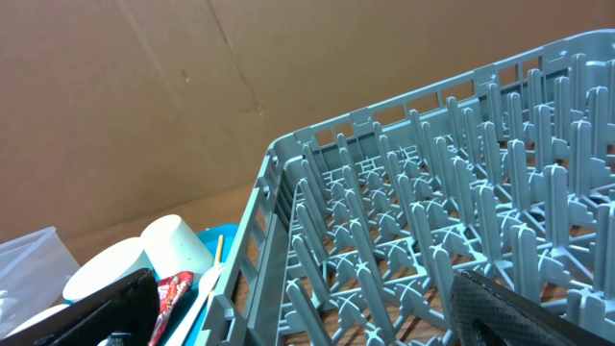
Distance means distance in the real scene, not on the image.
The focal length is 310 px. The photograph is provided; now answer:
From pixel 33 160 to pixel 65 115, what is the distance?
0.158 meters

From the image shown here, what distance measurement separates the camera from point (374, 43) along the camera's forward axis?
0.522 metres

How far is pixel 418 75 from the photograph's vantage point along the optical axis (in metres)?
0.538

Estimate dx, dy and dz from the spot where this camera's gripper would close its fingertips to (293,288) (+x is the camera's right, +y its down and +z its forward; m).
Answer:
(-0.008, 0.049, 0.129)

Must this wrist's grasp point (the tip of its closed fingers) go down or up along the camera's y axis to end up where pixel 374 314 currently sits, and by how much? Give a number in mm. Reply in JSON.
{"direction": "down", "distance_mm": 74}

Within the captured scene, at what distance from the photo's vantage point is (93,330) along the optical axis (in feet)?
0.219

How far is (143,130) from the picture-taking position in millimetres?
631

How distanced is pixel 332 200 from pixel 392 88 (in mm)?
236

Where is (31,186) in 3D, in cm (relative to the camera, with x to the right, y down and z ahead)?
(-63.8, 3.5, 72.0)

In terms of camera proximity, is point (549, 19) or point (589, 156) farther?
point (549, 19)

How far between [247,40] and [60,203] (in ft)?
1.983

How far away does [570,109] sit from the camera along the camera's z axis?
1.185 ft

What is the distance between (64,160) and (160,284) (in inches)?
18.73

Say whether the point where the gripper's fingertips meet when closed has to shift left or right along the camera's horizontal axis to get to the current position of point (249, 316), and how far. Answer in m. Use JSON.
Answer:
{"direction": "left", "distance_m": 0.048}

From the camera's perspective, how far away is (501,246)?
269 millimetres

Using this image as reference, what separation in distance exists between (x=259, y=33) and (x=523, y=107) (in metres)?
0.421

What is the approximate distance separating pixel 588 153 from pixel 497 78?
207mm

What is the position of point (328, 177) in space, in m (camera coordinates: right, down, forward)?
(0.039, 0.009, 0.521)

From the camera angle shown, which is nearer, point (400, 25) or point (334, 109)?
point (400, 25)

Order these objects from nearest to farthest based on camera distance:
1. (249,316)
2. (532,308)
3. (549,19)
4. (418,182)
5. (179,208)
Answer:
(532,308) → (249,316) → (418,182) → (549,19) → (179,208)

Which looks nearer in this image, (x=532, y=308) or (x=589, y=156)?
(x=532, y=308)

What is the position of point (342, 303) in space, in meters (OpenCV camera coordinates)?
(0.035, 0.121, 0.285)

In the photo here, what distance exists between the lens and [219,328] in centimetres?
22.6

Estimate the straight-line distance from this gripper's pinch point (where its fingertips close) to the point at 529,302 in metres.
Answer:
0.057

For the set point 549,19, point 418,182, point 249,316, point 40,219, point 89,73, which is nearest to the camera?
point 249,316

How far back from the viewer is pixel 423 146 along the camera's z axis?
45.0 centimetres

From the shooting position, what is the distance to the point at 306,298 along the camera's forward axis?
23.3cm
